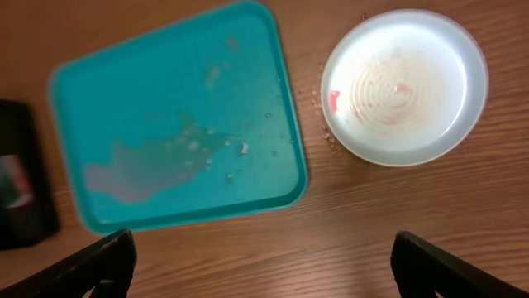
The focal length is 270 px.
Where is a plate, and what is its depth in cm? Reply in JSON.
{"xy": [406, 50], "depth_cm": 34.2}
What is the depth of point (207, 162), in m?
0.429
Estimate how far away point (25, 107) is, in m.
0.494
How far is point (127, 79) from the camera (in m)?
0.453
